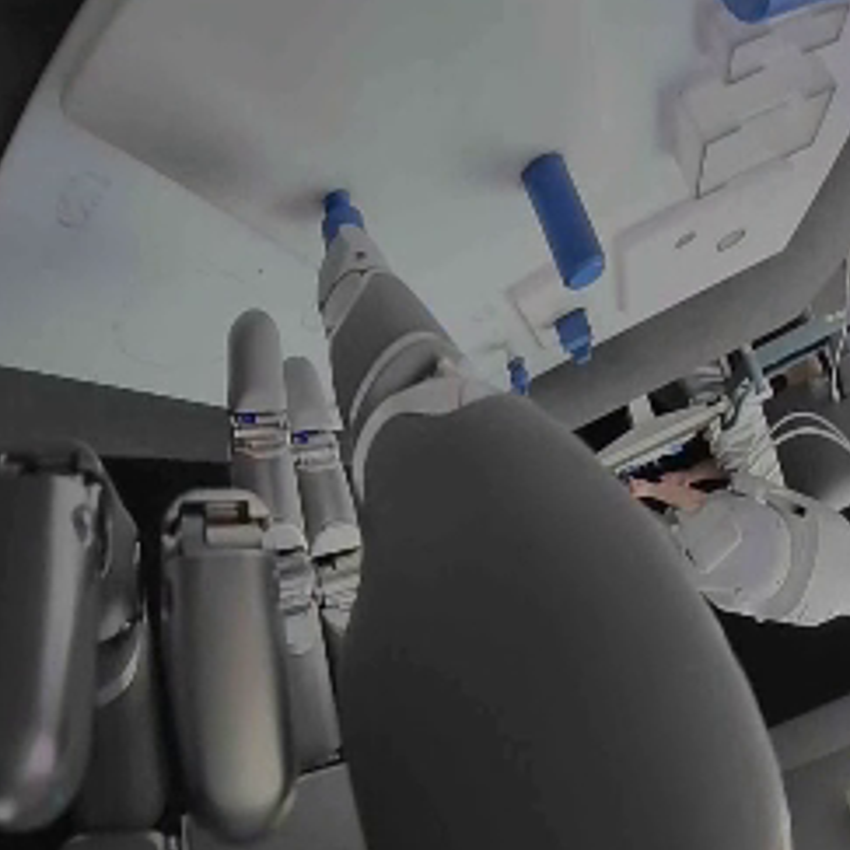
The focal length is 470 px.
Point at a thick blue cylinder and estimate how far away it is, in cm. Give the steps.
Location: (571, 236)
Opposite edges: (538, 156), (589, 282)
Size in pixels = sqrt((589 - 538)**2 + (282 - 156)**2) = 136 px
True size ~ 4.2 cm
Distance from the camera = focal length * true size / size in pixels = 470 * 4.2 / 136 = 14.5 cm
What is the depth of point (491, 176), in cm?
15.9
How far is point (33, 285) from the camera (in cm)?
13.0
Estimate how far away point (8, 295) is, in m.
0.13
